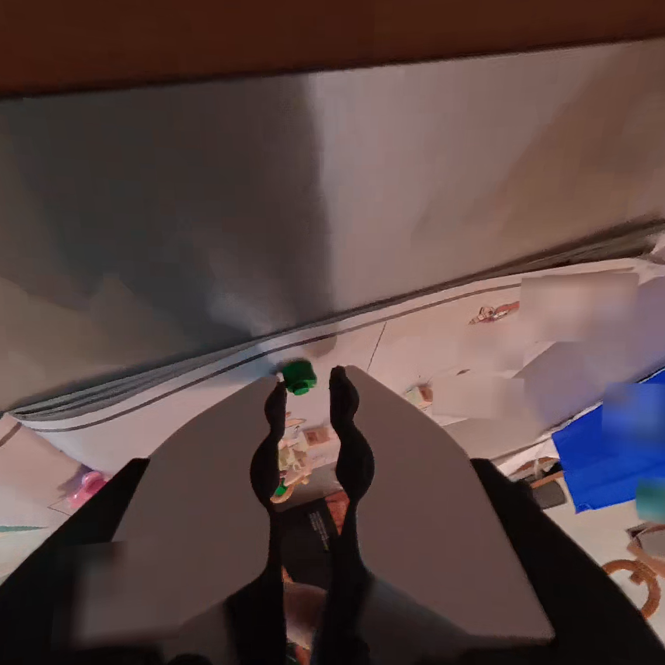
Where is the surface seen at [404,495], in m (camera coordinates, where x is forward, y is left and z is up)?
(0.082, -0.013, -0.030)

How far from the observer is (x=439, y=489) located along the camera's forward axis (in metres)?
0.08

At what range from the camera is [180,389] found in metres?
0.13

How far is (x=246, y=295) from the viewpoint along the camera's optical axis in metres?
0.10

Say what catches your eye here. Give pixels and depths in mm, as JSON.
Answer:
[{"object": "green stud", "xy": [298, 377], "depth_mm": 139}]

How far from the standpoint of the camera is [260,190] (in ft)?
0.27

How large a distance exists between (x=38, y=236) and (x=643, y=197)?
0.470 feet

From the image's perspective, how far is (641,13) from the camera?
0.09m

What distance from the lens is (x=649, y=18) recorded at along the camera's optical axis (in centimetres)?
9.0

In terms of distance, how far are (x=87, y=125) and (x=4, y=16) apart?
0.01 m

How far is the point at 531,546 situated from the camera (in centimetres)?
7.2

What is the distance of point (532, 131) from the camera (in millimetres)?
97

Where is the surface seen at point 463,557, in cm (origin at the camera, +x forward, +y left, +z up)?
(6.9, -2.0, -3.6)
